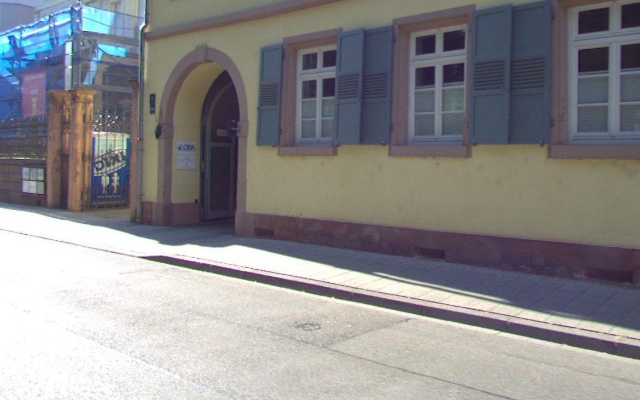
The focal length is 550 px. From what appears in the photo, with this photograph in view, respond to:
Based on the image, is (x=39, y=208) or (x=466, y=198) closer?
(x=466, y=198)

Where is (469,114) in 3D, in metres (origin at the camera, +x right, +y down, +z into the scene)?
(2.15, -1.19, 7.57)

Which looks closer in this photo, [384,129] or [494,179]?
[494,179]

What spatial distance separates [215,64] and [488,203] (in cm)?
744

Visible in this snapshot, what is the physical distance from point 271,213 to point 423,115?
3.63 m

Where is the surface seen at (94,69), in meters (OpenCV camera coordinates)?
(-9.13, -5.23, 23.12)

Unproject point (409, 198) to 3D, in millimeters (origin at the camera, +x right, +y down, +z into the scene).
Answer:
(1401, -22, 8347)

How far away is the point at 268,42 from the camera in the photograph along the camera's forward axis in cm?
1063

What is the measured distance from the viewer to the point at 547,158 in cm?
683

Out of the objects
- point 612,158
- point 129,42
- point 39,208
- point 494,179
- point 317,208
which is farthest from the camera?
point 129,42

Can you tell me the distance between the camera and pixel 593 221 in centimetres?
649

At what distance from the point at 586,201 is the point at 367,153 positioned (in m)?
3.59

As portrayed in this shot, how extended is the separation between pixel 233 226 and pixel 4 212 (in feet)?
27.8

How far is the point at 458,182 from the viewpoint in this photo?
25.5 feet

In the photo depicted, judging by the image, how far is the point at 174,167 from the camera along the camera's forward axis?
13.4 m

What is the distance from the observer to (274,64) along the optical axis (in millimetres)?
10411

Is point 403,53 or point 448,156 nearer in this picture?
point 448,156

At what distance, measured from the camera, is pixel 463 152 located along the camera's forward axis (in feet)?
25.1

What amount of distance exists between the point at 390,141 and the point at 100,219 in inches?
399

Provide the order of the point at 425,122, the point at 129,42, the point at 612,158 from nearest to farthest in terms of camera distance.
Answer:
the point at 612,158
the point at 425,122
the point at 129,42

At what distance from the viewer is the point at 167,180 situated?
43.7 feet

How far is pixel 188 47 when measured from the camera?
1238 centimetres

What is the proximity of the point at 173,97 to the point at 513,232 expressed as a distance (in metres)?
8.80
